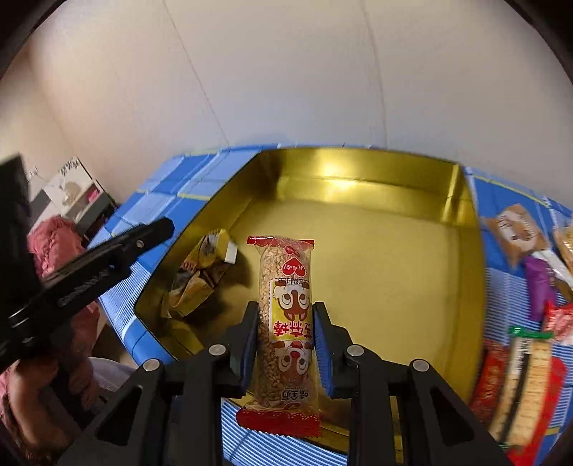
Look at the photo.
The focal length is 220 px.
<question>Depth reading at the spot at pixel (357, 118) in inches? No need to be exact. Number only.</question>
<answer>13</answer>
<question>Need depth of the spot at pixel (259, 318) from the camera. [inches] No need to be exact. Number only.</question>
<answer>4</answer>
<question>Nearer to camera: the spot at pixel (398, 361), or the spot at pixel (337, 191)?</question>
<answer>spot at pixel (398, 361)</answer>
<question>Report the depth value at the spot at pixel (361, 120). [inches] No need to be exact. Number only.</question>
<answer>12</answer>
<question>How far away does the spot at pixel (232, 332) sit from the point where this was shot in inches? No need to be exact. Number only.</question>
<answer>3</answer>
<question>How far away does the spot at pixel (186, 124) sit from the point where this was shot in inches? No need to be exact. Number only.</question>
<answer>20</answer>
